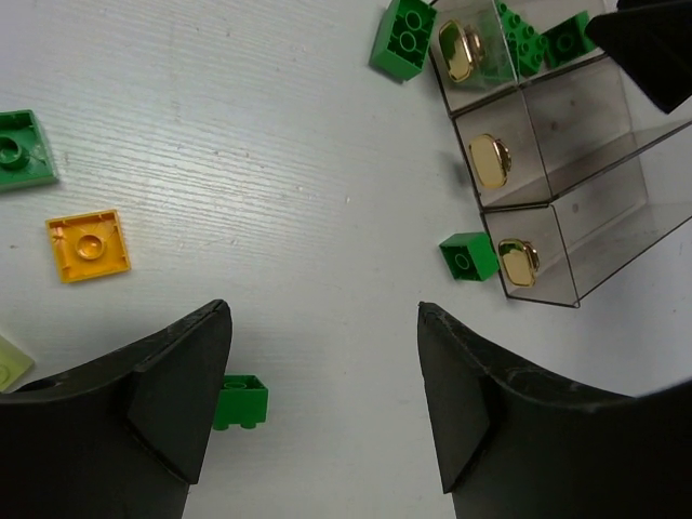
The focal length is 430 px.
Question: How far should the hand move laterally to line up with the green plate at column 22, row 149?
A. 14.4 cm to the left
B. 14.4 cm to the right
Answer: A

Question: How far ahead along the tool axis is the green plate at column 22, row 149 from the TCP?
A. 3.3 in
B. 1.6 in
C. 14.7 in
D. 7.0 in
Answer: A

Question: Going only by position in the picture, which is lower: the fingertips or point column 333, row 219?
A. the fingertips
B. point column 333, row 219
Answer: A

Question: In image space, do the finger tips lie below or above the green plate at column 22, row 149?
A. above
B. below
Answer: B

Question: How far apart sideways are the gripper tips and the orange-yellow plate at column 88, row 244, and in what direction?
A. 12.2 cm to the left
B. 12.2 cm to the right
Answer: A

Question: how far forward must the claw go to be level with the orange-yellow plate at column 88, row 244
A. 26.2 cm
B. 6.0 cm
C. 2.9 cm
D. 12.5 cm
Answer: B

